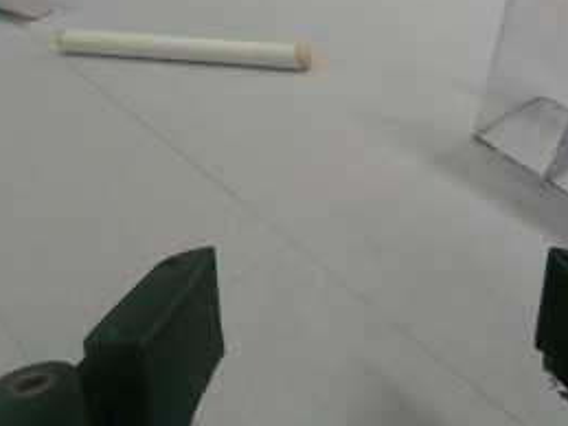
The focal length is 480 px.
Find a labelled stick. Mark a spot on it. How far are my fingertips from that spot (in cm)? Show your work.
Where the fingertips would meet: pixel (374, 279), depth ~ 11.2 cm
Labelled stick: pixel (91, 42), depth ~ 26.7 cm
Forward = object depth - fingertip depth = 26.7 - 11.2 = 15.5 cm
Right of the fingertips ~ -14.8 cm
Down from the fingertips ~ -12.4 cm
Straight-line distance = sqrt(forward**2 + right**2 + down**2) = sqrt(15.5**2 + (-14.8)**2 + (-12.4)**2) = 24.8 cm
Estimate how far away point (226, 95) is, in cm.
24.9
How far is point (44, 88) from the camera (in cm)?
25.3
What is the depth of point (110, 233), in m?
0.186
